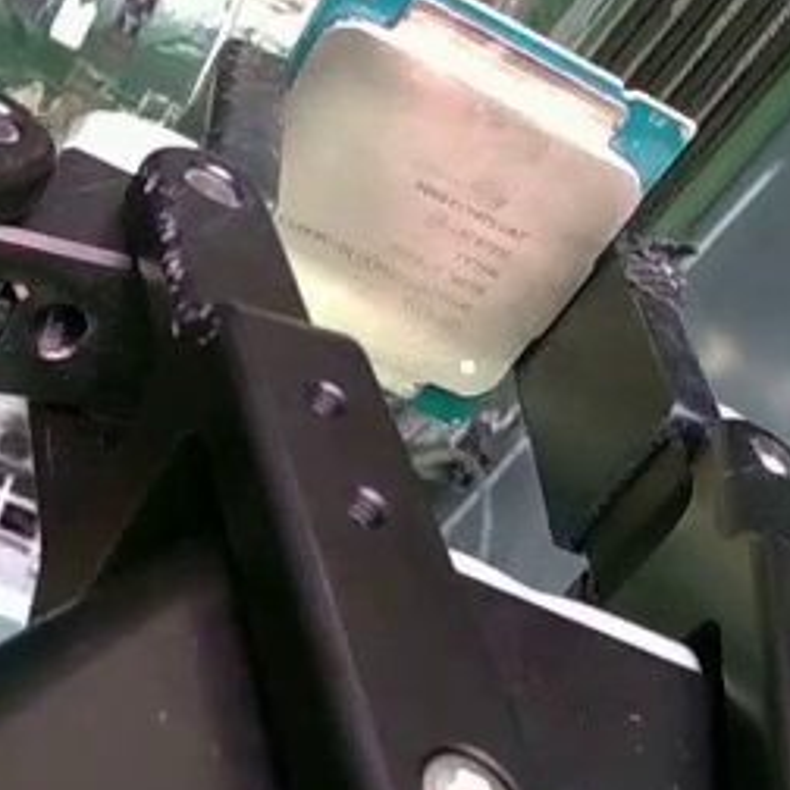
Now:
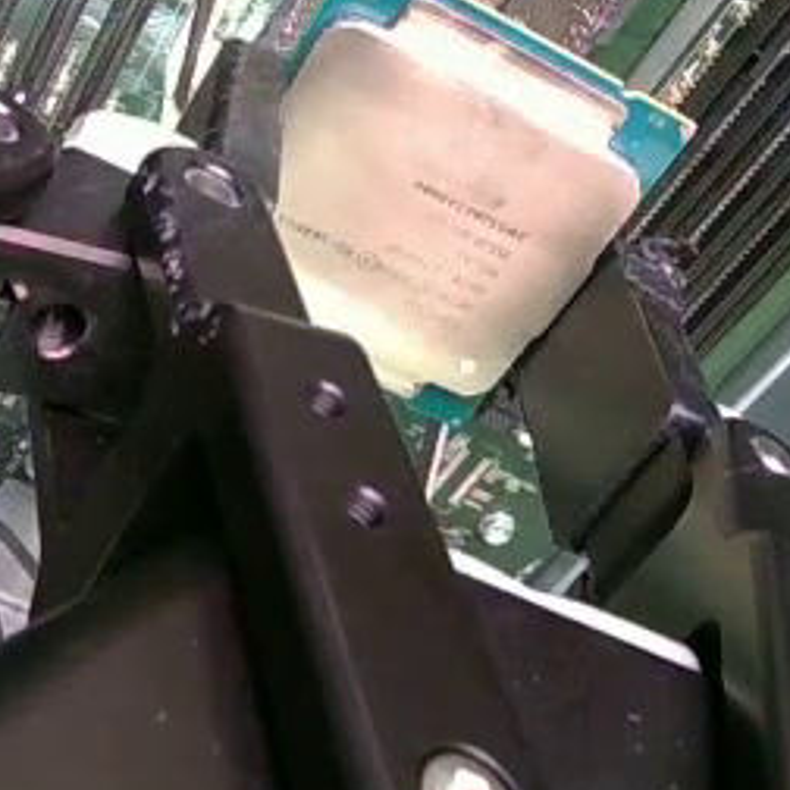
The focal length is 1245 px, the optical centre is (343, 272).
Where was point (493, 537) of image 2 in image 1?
hidden
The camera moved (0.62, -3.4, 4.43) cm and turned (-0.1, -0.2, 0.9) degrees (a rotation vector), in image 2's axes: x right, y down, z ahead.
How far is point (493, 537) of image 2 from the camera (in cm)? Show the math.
Same point in image 1: hidden, so can't triangulate
Estimated depth ~ 27.9 cm
